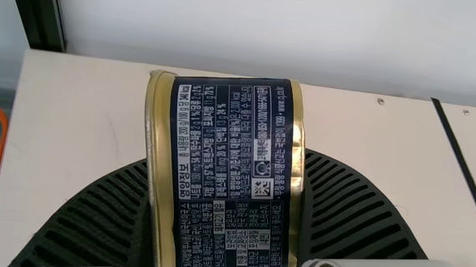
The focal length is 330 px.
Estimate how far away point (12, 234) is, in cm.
34.9
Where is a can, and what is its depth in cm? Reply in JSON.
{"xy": [233, 207], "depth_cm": 10.1}
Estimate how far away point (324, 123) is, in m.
0.581
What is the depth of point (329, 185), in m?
0.106
